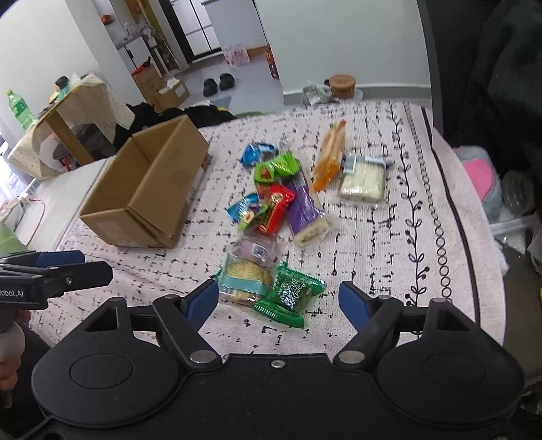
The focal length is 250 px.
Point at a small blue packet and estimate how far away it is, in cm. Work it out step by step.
Pixel: (234, 211)
Opposite edges: (230, 216), (258, 198)
Span in the image = √((258 − 230)² + (216 − 198)²) = 33 px
Physical span ≈ 4.5 cm
Depth = focal length × physical span / span in the image = 250 × 4.5 / 33 = 34.1 cm
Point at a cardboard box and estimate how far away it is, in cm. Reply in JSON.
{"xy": [138, 205], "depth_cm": 27.9}
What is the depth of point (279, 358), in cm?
5.7
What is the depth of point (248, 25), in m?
1.875
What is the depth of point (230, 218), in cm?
34.2
